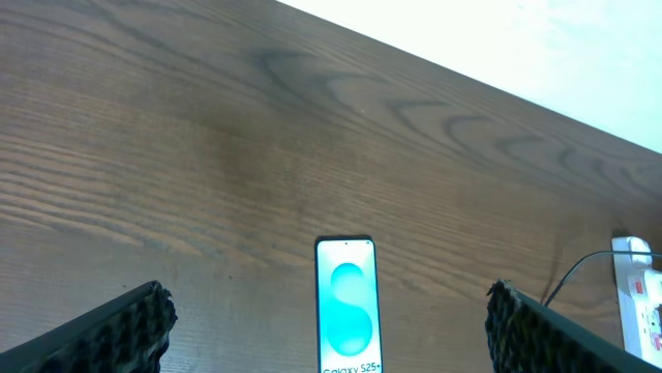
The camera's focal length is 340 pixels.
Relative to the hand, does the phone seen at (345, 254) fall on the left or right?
right

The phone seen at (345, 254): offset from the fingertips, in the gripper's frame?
right: 1.4 cm, down: 17.4 cm, forward: 25.1 cm

